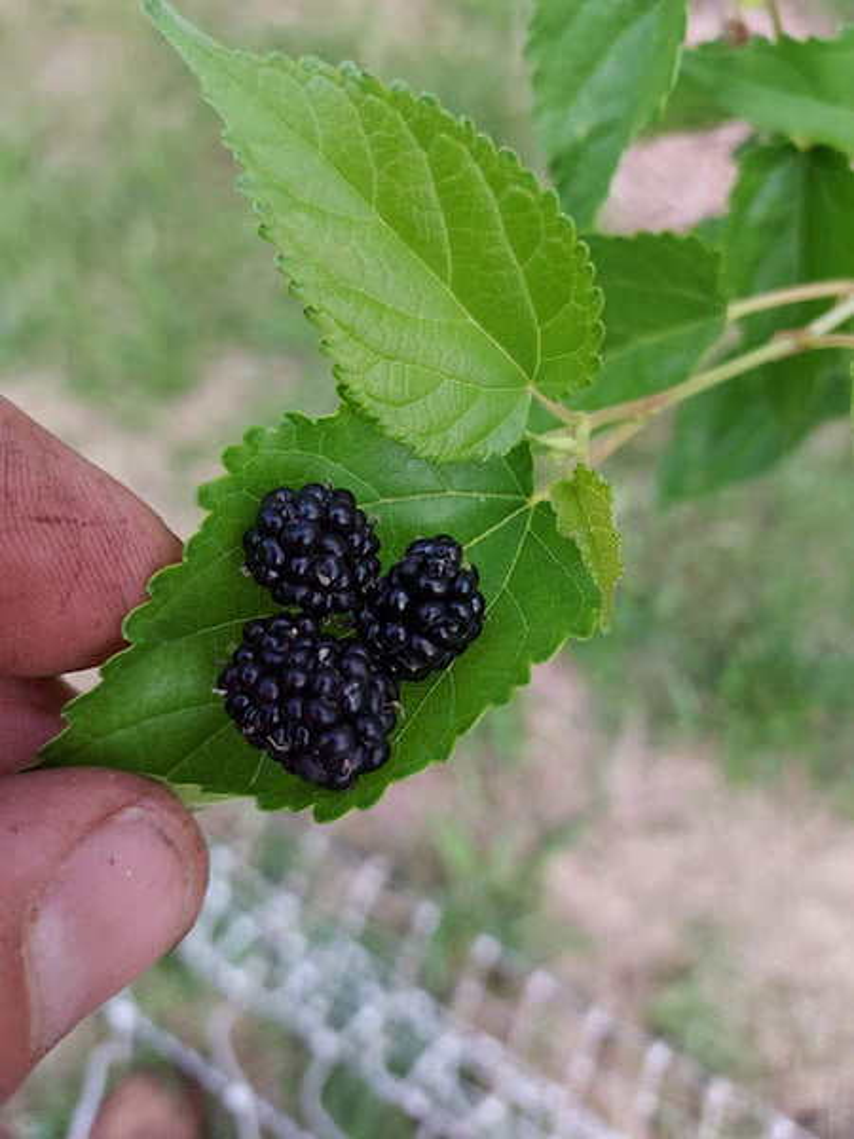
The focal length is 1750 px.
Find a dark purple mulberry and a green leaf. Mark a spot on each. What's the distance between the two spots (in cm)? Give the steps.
Dark purple mulberry: pixel (310, 699), depth ~ 12.6 cm
Green leaf: pixel (219, 604), depth ~ 13.0 cm
Offset across the image ~ 1.0 cm
Depth offset = 13.0 - 12.6 = 0.4 cm
Distance = sqrt(offset across the image**2 + depth offset**2) = sqrt(1.0**2 + 0.4**2) = 1.1 cm
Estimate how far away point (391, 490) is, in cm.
13.2
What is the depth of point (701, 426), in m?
0.179
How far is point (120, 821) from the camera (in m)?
0.137
